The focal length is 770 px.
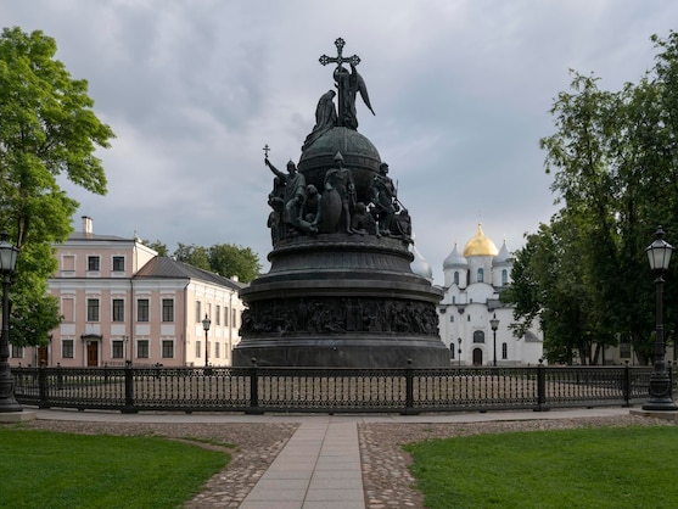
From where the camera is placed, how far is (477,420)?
15592 mm

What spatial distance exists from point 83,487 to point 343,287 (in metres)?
15.0

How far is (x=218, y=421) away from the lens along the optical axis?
1560 centimetres

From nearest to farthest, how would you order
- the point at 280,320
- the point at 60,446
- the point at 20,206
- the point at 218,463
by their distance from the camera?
the point at 218,463 < the point at 60,446 < the point at 280,320 < the point at 20,206

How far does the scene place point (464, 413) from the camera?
17.0 m

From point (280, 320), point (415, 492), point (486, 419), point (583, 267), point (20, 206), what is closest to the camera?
point (415, 492)

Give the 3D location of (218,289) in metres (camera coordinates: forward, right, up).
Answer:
(69.45, -10.82, -3.11)

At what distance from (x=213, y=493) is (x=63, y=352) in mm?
58106

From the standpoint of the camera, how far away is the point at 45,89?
31353 mm

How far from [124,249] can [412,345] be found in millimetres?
45094

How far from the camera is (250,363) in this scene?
23.6 m

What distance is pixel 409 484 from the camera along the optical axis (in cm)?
894

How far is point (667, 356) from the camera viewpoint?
233ft

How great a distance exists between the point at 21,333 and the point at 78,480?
44629 millimetres

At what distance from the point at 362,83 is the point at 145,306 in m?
38.4

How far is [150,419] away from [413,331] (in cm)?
1021

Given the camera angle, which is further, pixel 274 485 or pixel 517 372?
pixel 517 372

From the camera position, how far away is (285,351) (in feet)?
74.6

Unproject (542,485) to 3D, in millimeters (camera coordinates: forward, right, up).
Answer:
(8803, 2314, -2626)

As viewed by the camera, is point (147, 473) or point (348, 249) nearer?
point (147, 473)

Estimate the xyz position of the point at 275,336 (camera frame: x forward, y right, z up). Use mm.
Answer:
(23689, -1938, -2516)

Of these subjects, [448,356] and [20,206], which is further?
[20,206]

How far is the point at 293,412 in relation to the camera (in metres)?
16.7
